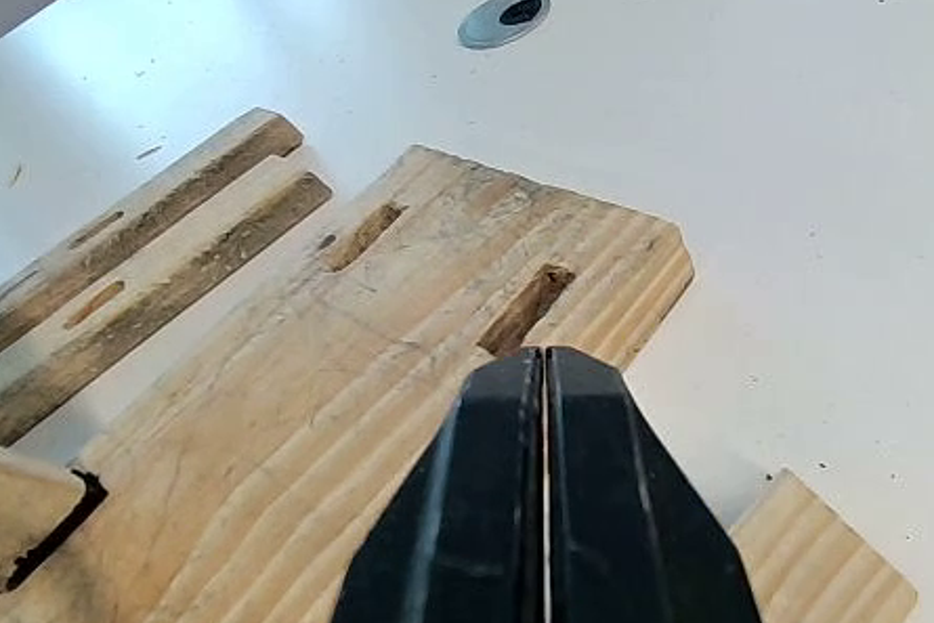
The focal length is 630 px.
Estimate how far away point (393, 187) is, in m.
0.270
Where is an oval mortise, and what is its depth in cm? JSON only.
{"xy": [374, 227], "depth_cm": 25.7}
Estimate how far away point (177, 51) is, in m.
0.549
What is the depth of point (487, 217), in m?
0.237
